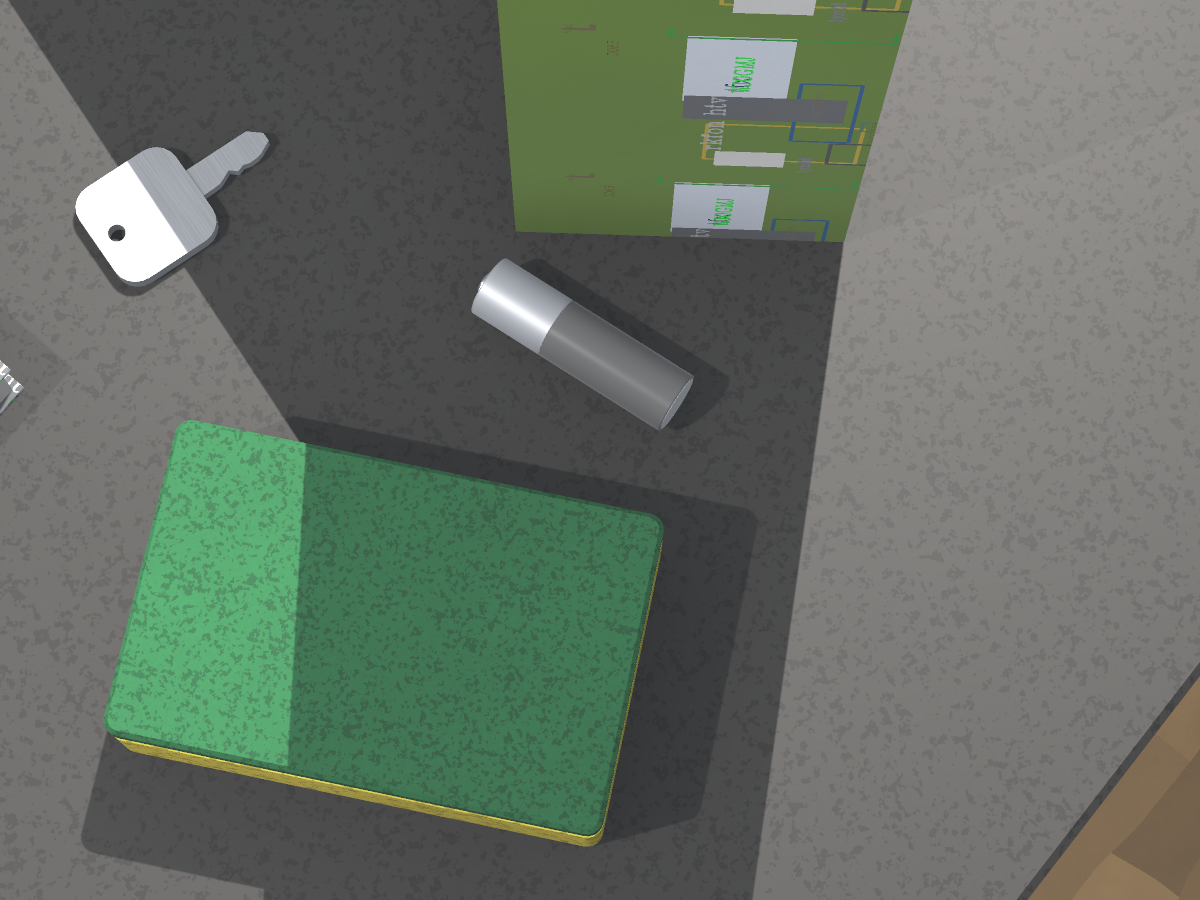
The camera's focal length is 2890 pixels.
Camera-to-key at pixel (x=161, y=207) range? Tell me briefly.
Close to 65.0 centimeters.
Would you say the sponge at pixel (x=386, y=632) lies more than 50 centimeters from where the camera is? (yes/no)
yes
Range to the spot at pixel (x=162, y=703)? Tell me briefly.
Around 59.9 centimeters.
